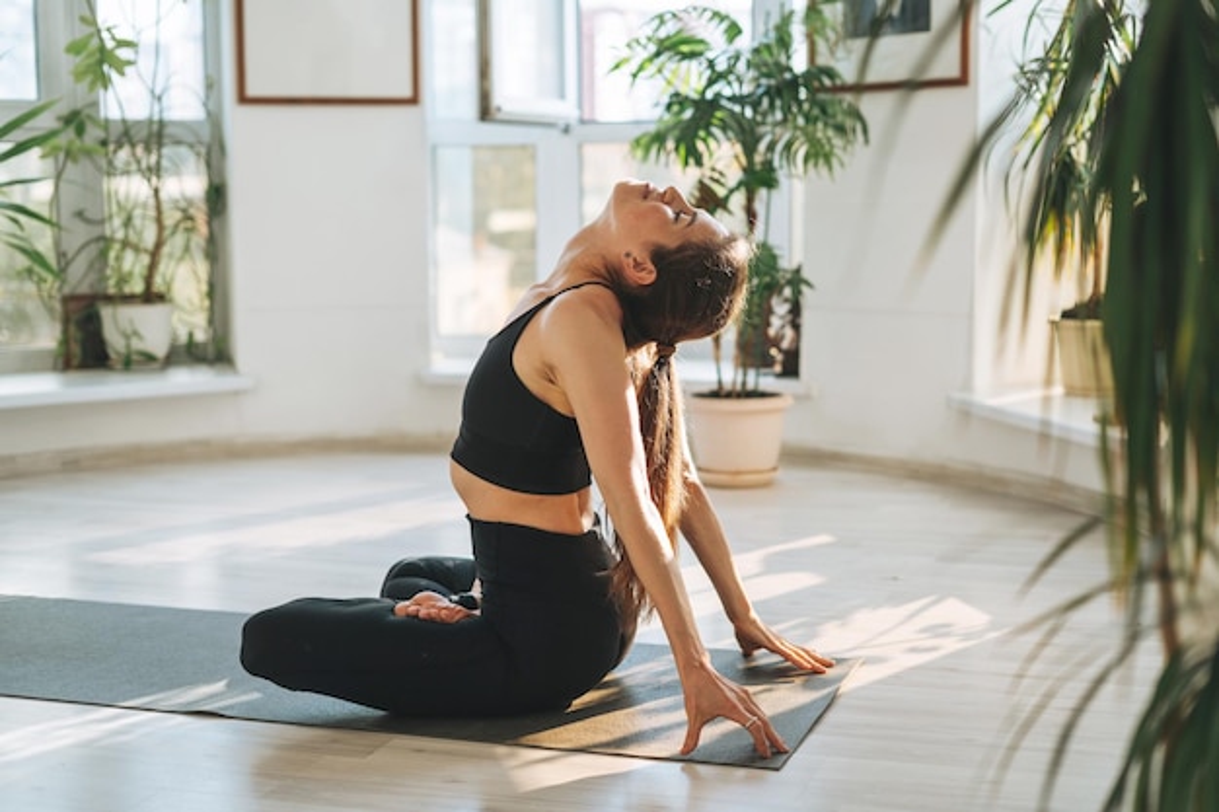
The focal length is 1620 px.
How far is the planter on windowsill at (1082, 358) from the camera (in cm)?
487.9
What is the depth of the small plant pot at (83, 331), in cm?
580.9
